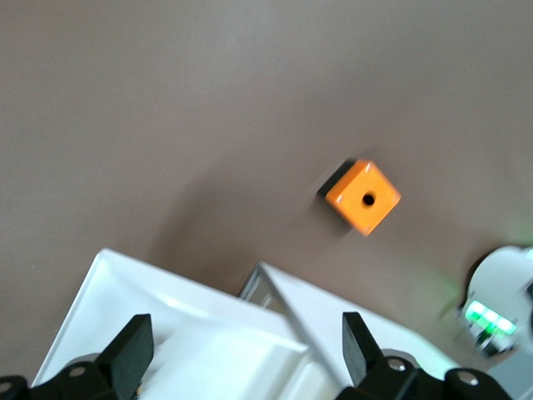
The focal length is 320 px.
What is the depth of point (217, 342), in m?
0.341
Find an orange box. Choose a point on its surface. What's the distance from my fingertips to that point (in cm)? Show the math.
Where the fingertips would meet: pixel (247, 318), depth ≈ 16.4 cm
Orange box: pixel (358, 191), depth ≈ 44.3 cm
Ahead = object depth − fingertip depth = 44.3 − 16.4 = 27.9 cm
Right of the fingertips ≈ 13.4 cm
Down from the fingertips ≈ -7.4 cm
Straight-line distance = √(ahead² + right² + down²) = √(27.9² + 13.4² + (-7.4)²) = 31.8 cm
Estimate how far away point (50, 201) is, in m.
0.407
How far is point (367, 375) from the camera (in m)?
0.101
